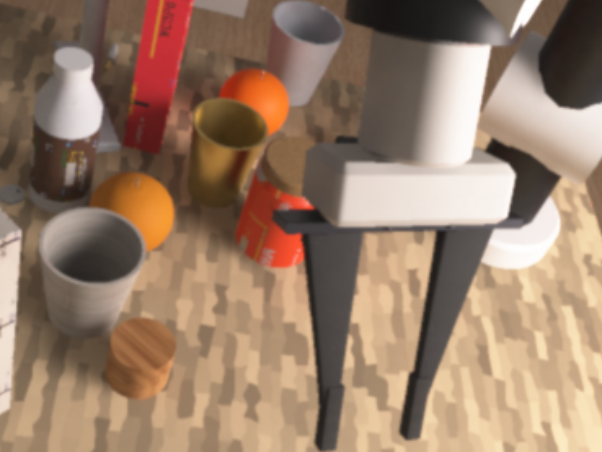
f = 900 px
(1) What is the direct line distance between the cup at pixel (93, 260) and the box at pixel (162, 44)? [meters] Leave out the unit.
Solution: 0.204
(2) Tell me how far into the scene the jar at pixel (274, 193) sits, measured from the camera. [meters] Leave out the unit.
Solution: 0.780
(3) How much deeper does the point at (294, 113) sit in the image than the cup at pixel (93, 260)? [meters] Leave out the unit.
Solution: 0.256
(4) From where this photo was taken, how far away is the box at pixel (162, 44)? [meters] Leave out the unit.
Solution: 0.815
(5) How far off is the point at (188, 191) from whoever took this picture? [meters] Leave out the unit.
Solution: 0.885
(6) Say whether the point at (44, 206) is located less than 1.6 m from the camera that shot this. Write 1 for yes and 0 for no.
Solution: 1
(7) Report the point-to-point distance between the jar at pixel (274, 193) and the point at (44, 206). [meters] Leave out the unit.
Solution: 0.210
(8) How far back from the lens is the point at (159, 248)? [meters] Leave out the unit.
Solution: 0.826
